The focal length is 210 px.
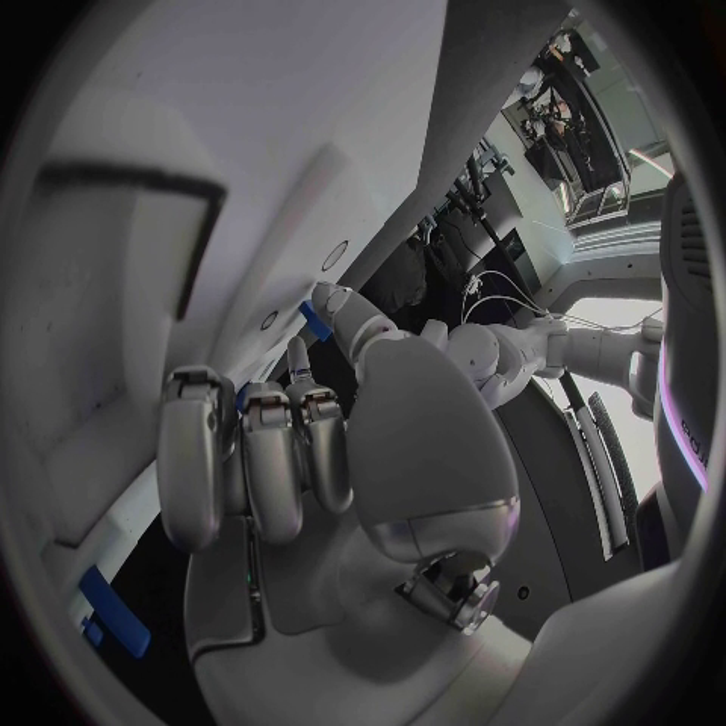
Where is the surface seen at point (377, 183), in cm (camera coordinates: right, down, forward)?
(1.0, -7.4, 9.0)

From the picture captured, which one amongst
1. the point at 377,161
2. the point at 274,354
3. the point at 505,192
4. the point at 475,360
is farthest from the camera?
the point at 505,192

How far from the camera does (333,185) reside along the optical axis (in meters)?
0.06

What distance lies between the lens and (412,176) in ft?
0.42

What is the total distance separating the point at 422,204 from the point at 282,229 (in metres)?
0.38

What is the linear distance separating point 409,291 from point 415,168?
1313mm

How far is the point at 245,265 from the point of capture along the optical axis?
62 millimetres

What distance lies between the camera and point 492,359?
27.5 centimetres

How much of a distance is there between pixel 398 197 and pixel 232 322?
0.483 ft

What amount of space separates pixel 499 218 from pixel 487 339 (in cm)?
144.4

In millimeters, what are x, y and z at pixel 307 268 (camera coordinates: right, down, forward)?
(-26, -39, 101)

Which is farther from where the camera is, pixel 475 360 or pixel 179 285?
pixel 475 360

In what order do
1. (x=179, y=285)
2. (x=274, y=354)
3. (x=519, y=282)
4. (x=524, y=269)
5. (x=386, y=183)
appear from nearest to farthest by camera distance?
(x=179, y=285) < (x=386, y=183) < (x=274, y=354) < (x=519, y=282) < (x=524, y=269)

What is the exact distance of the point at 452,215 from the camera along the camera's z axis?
1233mm

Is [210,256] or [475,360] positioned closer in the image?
[210,256]

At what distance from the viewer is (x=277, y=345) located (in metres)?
0.17

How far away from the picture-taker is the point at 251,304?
74 mm

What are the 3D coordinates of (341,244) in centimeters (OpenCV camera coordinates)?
(-1.0, -5.7, 11.6)

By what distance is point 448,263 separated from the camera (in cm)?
219.0

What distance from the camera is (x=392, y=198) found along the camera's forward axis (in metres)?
0.13

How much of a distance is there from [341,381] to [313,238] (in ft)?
4.46

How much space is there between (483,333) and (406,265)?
3.577 feet

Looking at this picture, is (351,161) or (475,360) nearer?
(351,161)
